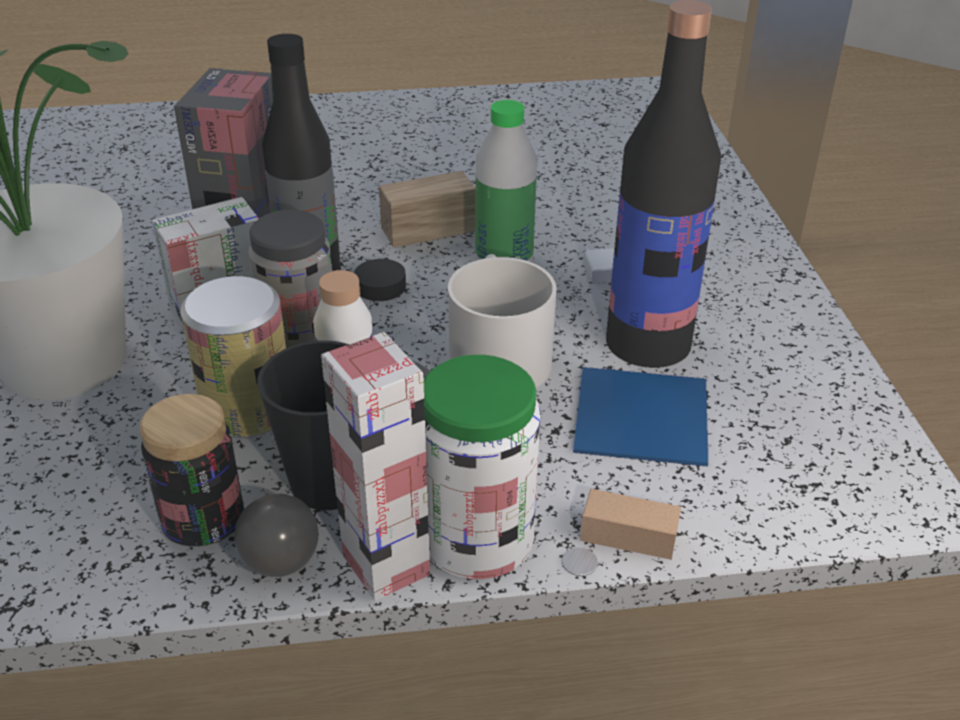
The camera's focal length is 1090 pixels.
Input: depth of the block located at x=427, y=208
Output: 1074 mm
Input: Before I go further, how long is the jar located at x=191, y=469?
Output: 108 mm
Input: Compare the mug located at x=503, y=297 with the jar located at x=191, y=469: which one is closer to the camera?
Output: The jar
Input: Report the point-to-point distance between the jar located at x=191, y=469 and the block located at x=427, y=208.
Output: 438 mm
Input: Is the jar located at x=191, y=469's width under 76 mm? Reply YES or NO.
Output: YES
